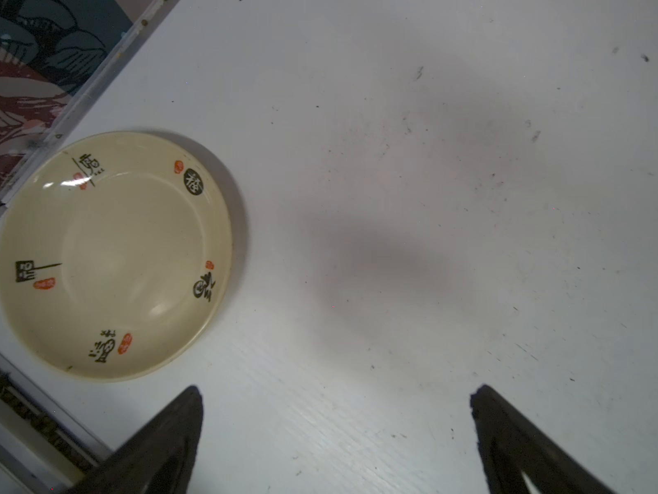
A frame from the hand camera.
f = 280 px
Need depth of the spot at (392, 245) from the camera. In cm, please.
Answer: Around 19.7 centimeters.
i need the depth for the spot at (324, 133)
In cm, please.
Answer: Around 20.6 centimeters.
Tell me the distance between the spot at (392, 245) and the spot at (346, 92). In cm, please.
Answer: Around 11.4 centimeters.
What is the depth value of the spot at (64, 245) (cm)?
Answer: Around 19.7 centimeters.
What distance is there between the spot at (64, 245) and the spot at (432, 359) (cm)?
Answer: Around 26.5 centimeters.
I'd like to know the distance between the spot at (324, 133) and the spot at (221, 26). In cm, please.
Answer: Around 11.5 centimeters.
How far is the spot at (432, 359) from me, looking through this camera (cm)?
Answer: Around 18.8 centimeters.
